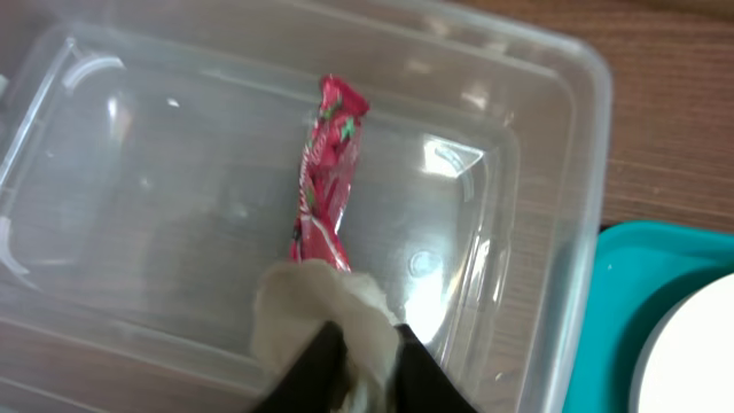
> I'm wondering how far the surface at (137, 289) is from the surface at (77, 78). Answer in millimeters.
About 149 mm apart.
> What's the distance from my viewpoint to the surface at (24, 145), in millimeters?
Estimated at 240 mm.
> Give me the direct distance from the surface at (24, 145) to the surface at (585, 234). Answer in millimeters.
Somewhere around 360 mm.
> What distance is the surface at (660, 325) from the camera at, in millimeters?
219 mm from the camera.
